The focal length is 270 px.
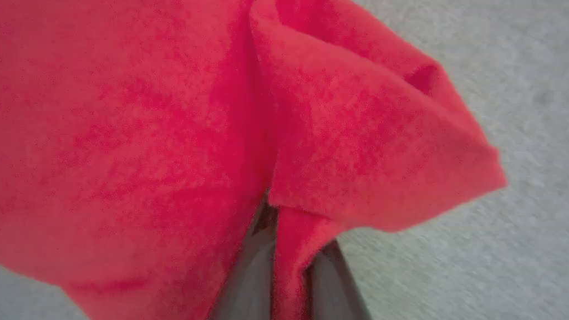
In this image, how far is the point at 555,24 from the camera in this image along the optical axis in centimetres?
13.2

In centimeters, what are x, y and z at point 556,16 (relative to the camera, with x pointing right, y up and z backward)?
(13.4, 7.1, -13.2)

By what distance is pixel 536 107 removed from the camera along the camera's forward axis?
0.126m

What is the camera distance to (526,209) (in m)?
0.123

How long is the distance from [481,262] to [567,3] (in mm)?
137

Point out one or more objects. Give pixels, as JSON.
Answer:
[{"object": "red cloth", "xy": [143, 107]}]

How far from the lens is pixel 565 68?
0.131 m

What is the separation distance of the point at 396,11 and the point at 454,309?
5.21 inches

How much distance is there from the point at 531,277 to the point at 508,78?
9.2 cm

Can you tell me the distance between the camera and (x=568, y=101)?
12.9cm

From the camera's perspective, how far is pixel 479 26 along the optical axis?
0.125 metres

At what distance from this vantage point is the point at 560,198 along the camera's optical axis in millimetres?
125

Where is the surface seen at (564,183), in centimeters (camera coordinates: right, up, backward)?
(13.1, -1.1, -12.6)

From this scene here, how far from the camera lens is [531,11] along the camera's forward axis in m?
0.130
